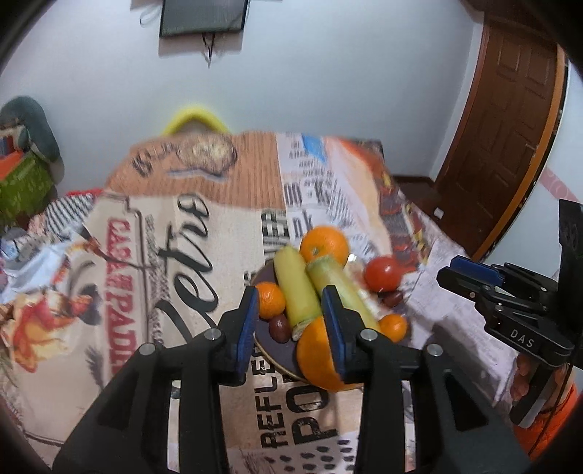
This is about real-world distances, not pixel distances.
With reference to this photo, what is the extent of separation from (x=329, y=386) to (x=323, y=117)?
1.36 m

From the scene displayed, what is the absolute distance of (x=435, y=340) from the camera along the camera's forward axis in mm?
226

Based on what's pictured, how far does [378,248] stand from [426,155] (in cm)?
194.1

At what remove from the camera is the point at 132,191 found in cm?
30.1

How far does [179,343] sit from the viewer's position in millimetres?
183

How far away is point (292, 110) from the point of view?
3.695ft

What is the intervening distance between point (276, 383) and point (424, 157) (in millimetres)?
2177

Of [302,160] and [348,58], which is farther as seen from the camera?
[348,58]

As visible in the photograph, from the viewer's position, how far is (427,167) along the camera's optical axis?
6.063 ft

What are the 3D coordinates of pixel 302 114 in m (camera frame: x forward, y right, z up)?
(1.163, 0.059, 0.695)

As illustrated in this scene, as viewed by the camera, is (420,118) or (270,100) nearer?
(270,100)

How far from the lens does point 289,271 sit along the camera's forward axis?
241mm

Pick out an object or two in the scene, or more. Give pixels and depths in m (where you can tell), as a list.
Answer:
- brown door [510,128]
- dark plate [272,350]: 0.180 m
- tablecloth [164,255]: 0.249 m
- tomato [383,274]: 0.252 m

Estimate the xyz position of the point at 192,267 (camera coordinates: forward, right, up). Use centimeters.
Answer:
(25.1, -12.0, -3.9)

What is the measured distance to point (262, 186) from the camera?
40.5 centimetres

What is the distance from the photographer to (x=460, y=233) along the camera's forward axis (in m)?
1.48

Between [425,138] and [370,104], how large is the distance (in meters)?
0.73

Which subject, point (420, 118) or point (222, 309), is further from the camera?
point (420, 118)
